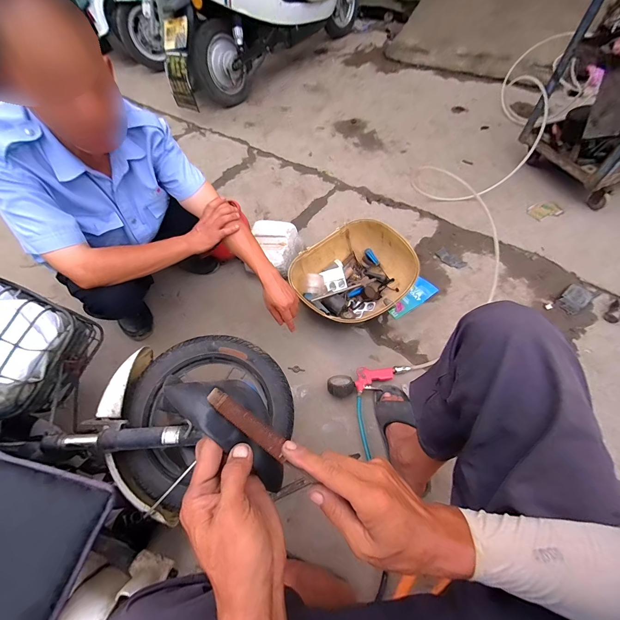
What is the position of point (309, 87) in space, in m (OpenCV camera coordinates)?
(-0.001, -1.353, 1.832)

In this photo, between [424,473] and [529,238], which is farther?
[529,238]

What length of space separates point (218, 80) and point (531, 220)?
1697 millimetres

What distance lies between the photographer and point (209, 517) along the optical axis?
0.256m

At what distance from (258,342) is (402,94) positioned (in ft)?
5.380

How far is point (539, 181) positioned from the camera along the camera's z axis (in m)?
1.296

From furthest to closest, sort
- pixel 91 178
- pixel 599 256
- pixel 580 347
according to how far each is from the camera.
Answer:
pixel 599 256, pixel 580 347, pixel 91 178

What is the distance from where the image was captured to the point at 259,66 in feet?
5.759

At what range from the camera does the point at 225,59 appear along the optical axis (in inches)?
62.52

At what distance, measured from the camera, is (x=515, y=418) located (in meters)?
0.378

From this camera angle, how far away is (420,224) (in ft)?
4.036

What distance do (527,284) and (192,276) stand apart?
120.7cm

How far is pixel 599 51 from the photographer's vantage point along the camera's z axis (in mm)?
917

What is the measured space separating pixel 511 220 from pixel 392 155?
618 mm

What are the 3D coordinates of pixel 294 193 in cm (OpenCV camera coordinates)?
(-6.9, -53.2, 138.3)

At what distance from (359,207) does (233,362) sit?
919 mm

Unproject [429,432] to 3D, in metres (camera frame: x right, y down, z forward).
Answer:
(0.216, 0.221, 0.545)

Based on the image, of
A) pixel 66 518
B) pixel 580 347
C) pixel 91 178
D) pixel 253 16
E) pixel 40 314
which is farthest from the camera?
pixel 253 16

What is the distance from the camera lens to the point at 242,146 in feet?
5.170

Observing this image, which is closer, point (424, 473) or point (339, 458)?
point (339, 458)

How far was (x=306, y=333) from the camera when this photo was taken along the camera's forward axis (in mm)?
979

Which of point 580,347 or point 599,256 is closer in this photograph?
point 580,347

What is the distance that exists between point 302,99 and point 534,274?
159.4cm
